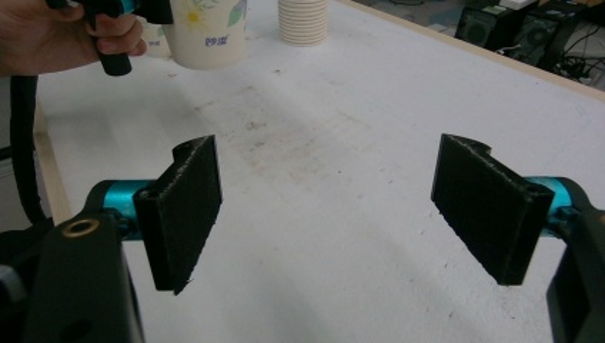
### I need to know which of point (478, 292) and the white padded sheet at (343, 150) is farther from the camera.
white padded sheet at (343, 150)

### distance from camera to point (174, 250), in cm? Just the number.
7.4

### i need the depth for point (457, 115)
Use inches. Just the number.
13.0

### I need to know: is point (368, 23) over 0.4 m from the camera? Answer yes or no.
yes

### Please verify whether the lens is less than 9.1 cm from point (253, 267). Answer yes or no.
no

